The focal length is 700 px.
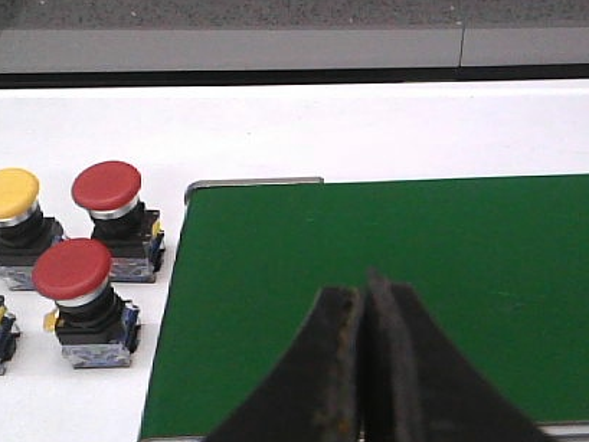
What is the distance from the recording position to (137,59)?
586 mm

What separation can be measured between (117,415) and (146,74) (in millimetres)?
303

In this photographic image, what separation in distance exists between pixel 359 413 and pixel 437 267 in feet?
0.865

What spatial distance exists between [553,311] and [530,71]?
0.296 meters

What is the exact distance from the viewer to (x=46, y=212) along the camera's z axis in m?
0.503

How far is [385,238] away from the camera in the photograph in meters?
0.372

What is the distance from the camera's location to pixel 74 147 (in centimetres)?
54.8

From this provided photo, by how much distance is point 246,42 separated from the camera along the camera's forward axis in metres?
0.563

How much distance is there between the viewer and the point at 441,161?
50.5cm

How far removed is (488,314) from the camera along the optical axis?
333 mm

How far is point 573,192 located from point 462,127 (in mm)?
160

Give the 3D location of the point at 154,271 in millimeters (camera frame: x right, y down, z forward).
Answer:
(-86, 31, 453)

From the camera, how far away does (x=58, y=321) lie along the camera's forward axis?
1.294 feet

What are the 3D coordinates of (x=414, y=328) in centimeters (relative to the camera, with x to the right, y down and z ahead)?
(1.6, 1.5, 9.5)

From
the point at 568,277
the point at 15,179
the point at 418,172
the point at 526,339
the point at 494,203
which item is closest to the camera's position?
the point at 526,339

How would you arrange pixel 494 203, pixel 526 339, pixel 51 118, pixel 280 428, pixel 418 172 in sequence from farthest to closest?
1. pixel 51 118
2. pixel 418 172
3. pixel 494 203
4. pixel 526 339
5. pixel 280 428

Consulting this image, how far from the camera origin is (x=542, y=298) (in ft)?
1.103

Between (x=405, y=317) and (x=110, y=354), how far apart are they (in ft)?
1.091

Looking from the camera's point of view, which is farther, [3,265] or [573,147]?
[573,147]

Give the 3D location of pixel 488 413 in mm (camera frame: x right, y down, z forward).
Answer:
(20, 20, 74)

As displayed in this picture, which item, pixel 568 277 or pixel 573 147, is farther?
pixel 573 147

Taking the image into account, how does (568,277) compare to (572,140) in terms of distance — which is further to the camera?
(572,140)

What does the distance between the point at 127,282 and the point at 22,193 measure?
8.5 centimetres
